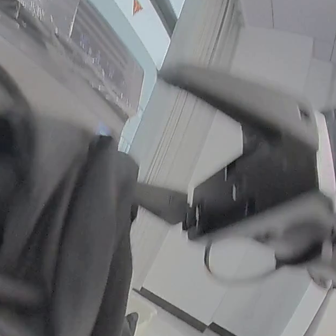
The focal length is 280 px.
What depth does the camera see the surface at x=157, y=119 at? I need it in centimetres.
About 178.8 centimetres from the camera.
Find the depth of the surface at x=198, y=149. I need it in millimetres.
Roughly 2653 millimetres from the viewpoint.
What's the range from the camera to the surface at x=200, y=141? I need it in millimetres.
The surface at x=200, y=141 sits about 2648 millimetres away.
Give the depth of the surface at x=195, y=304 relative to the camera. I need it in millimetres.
It's roughly 2360 millimetres from the lens.
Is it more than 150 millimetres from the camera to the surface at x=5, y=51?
yes
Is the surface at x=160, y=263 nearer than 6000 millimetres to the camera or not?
yes
